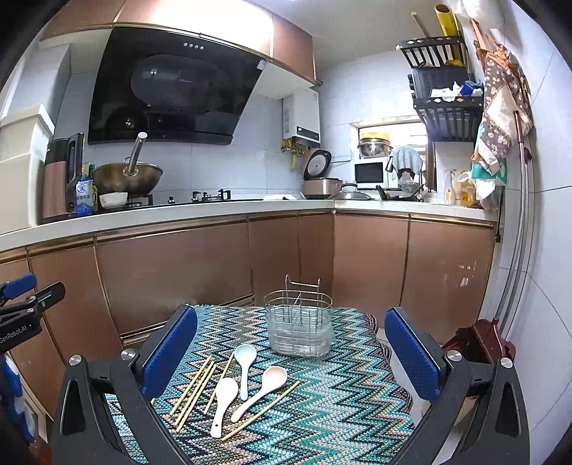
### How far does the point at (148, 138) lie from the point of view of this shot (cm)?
Close to 89.3 centimeters.

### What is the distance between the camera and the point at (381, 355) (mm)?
It's 429 millimeters away.

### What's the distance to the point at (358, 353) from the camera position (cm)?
Approximately 44.7 centimeters.

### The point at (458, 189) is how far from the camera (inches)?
Maybe 43.5 inches.

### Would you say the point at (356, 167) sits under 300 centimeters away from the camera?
Yes

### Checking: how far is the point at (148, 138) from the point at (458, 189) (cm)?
It comes to 187.3 centimeters.

